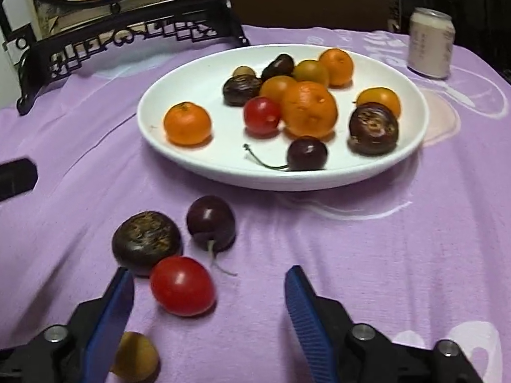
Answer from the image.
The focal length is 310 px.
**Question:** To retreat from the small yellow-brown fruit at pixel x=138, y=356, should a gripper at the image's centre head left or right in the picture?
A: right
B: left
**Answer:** A

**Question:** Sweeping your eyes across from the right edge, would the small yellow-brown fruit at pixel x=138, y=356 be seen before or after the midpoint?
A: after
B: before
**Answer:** A

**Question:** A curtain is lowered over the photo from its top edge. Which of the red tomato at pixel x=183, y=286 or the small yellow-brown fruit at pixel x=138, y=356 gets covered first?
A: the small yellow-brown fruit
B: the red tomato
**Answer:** B

